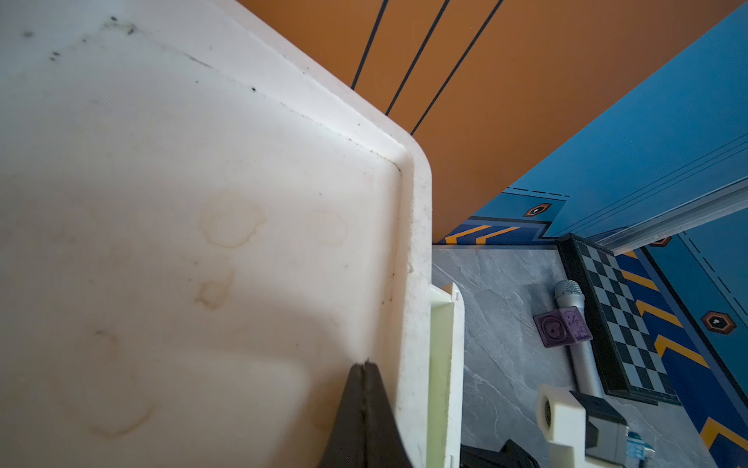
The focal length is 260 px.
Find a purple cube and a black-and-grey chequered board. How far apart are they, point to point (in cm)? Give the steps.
Purple cube: at (562, 325), depth ≈ 46.6 cm
Black-and-grey chequered board: at (645, 371), depth ≈ 51.8 cm
Offset in the image plane ≈ 22.9 cm
Depth offset = 51.8 − 46.6 = 5.2 cm
Distance = √(offset in the image plane² + depth offset²) = √(22.9² + 5.2²) = 23.5 cm
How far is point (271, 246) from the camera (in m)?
0.105
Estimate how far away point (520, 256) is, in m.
0.568
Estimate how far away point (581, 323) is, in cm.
47.5
